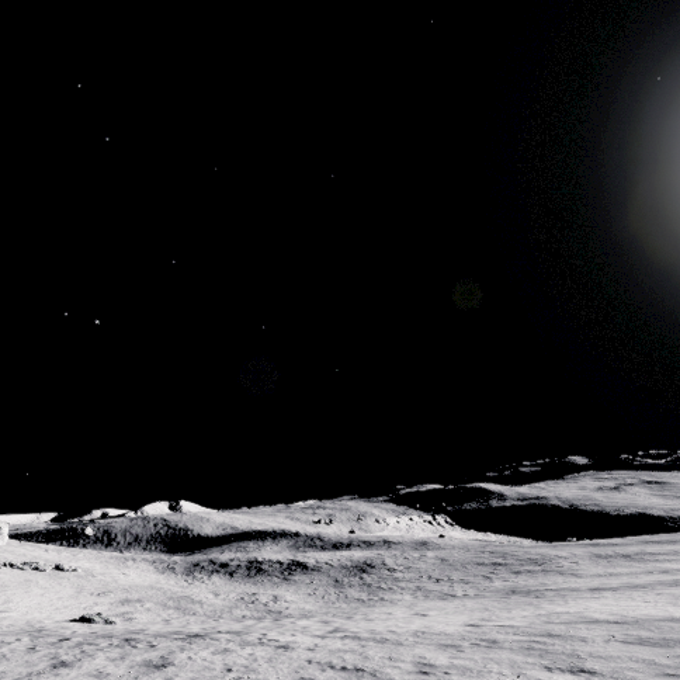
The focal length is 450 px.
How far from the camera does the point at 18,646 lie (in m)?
12.7

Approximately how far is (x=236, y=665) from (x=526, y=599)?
66.0 ft

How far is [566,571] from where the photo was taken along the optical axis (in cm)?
4093

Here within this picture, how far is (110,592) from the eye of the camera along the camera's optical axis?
123 ft

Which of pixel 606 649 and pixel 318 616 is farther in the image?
pixel 318 616

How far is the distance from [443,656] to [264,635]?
25.8 ft

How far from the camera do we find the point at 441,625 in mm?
15372

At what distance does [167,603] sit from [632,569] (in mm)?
38987

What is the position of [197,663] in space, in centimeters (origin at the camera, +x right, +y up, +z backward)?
(-289, -683, -981)

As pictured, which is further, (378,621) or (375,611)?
(375,611)

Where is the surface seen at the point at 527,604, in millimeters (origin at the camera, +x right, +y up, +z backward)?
(8932, -12544, -20524)

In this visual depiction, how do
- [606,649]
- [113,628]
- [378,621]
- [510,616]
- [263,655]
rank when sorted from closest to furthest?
[606,649], [263,655], [510,616], [378,621], [113,628]

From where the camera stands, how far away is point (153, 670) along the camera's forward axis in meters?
9.31

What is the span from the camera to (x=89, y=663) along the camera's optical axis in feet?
33.8

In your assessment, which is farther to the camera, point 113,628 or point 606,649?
point 113,628

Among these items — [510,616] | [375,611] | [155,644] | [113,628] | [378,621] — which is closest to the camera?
[155,644]

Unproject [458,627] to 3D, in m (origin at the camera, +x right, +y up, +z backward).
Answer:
(3.97, -9.43, -14.46)

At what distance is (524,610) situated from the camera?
1827 cm

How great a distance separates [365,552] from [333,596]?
27.5 m

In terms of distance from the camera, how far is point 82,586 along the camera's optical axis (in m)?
38.3

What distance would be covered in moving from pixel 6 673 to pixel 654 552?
5952cm

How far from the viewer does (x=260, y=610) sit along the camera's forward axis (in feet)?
112

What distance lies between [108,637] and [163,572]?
47.5 m
